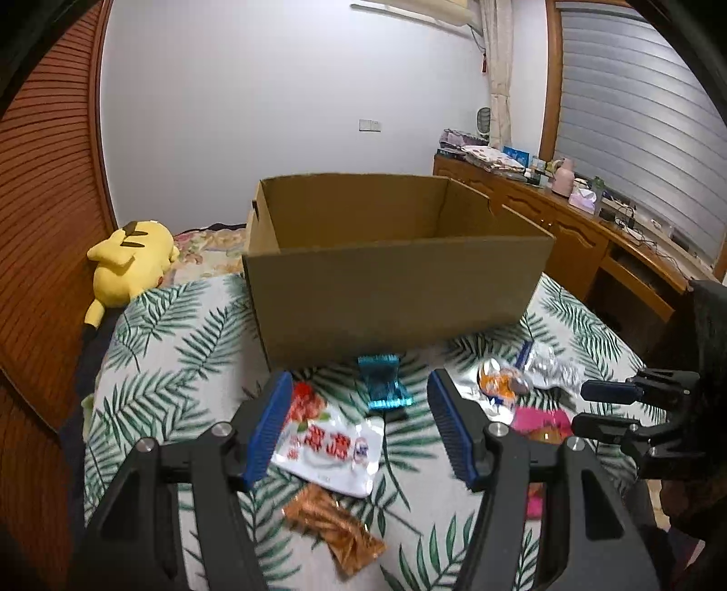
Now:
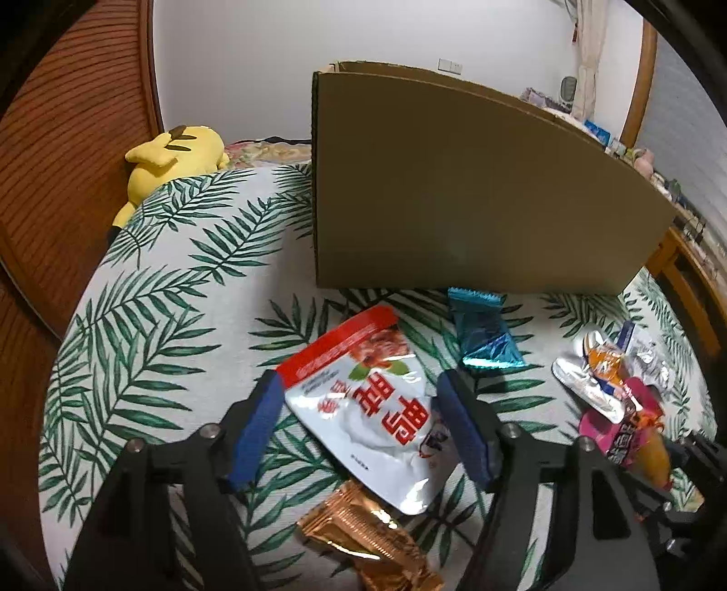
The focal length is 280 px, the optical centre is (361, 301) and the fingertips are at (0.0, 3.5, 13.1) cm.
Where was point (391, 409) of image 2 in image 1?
[328, 443]
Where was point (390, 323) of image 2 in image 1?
[309, 392]
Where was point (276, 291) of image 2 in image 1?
[244, 380]
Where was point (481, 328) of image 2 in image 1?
[382, 382]
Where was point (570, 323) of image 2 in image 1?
[465, 358]
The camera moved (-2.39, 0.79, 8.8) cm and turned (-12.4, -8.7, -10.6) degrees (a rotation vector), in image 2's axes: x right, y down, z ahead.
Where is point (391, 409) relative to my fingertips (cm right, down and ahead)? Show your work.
Same point in image 1: (328, 443)
Lens distortion: too large to triangulate
Depth ≈ 11.4 cm
Right of the camera ≈ 1.3 cm
Down from the camera ≈ 4.7 cm
Offset = (right, down, depth) − fingertips = (1.3, 4.7, 11.4) − (0.0, 3.5, 13.1) = (1.3, 1.2, -1.7) cm
If I closed now, would that point be between the fingertips? yes
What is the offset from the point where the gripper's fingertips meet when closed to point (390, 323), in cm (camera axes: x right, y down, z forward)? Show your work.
Same point in image 1: (309, 392)
Lens distortion: too large to triangulate
Depth ≈ 13.8 cm
Right of the camera = (x − centre x) × depth / focal length = (390 − 361) × 13.8 / 280 = 1.4 cm
Down from the camera = (y − centre y) × depth / focal length = (323 − 301) × 13.8 / 280 = 1.1 cm
Offset = (right, down, depth) − fingertips = (1.4, 1.1, 13.8) − (0.0, 3.5, 13.1) = (1.4, -2.4, 0.7) cm
If I closed now, would that point be between the fingertips? no
